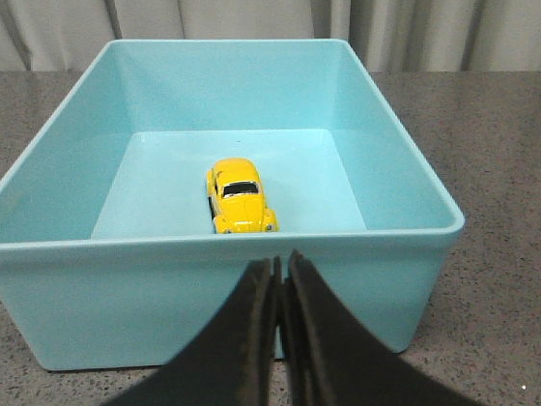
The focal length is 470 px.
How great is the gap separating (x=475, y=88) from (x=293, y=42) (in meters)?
0.305

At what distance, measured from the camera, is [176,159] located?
0.475m

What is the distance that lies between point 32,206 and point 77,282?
7.8cm

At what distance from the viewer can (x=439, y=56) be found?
0.688m

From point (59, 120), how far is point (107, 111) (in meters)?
0.111

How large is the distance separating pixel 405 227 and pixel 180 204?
20.0 cm

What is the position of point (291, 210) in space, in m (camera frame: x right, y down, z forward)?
(0.018, 0.006, 0.406)

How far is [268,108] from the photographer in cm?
51.2

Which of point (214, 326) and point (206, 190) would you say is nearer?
point (214, 326)

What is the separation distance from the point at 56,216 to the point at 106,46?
0.207 meters

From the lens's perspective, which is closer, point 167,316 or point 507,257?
point 167,316

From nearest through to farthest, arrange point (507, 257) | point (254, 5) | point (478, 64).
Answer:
point (507, 257), point (254, 5), point (478, 64)

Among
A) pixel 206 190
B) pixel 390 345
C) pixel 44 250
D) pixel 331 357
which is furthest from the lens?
pixel 206 190

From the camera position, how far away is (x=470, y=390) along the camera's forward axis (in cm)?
27.4

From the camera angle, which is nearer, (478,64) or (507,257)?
(507,257)

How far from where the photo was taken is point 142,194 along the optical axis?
1.396 ft

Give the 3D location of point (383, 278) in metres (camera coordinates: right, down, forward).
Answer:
(0.058, 0.039, 0.246)

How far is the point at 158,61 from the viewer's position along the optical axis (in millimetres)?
474

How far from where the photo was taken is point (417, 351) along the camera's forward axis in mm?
294

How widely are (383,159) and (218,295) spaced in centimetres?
16.6

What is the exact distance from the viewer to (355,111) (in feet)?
1.372

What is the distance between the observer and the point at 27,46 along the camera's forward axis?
66.3 centimetres

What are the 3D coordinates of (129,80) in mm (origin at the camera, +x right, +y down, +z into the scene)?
(-144, -125, 483)
